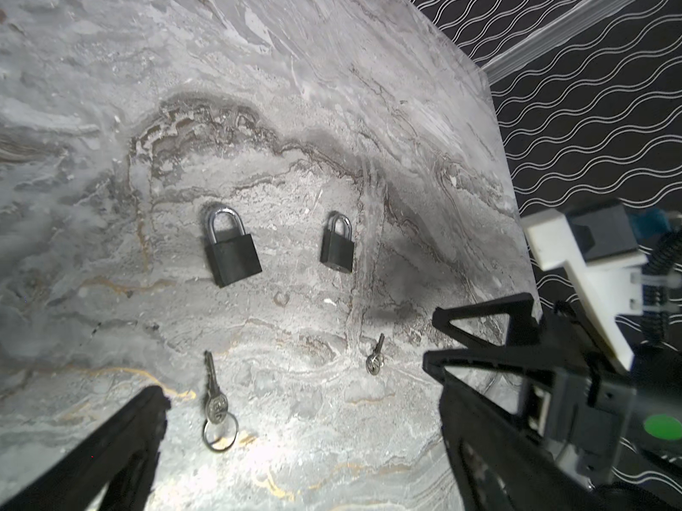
Q1. Suppose a haze effect is added that grows stronger toward the top of the picture; which of the dark padlock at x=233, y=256 or the silver key at x=216, y=409 looks hazier?
A1. the dark padlock

Q2. Which half, top or bottom, does the dark padlock occupy after the frame is given a three-quarter turn anticlockwise?
A2. top

